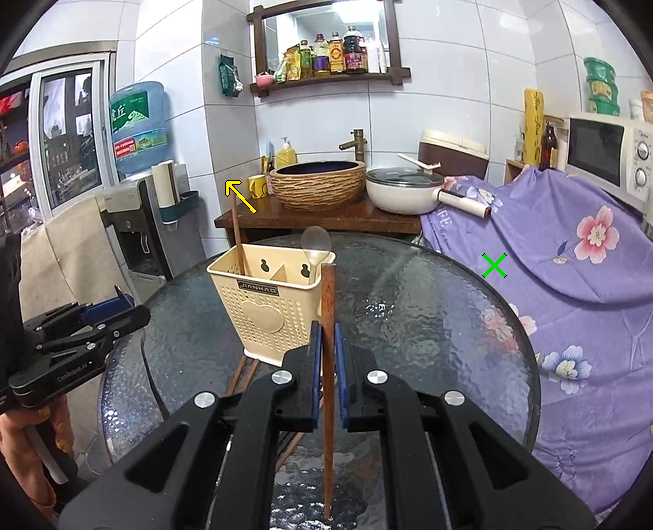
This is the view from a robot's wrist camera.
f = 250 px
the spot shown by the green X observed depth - 60.5 cm
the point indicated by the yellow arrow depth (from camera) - 102.3 cm
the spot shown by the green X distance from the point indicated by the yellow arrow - 108.0 cm
